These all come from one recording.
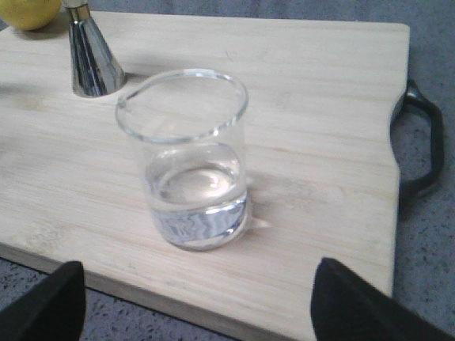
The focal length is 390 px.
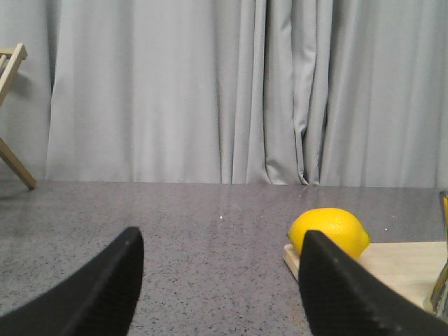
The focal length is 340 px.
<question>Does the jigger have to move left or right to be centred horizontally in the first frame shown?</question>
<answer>Right</answer>
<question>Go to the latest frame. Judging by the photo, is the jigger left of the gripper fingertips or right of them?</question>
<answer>Right</answer>
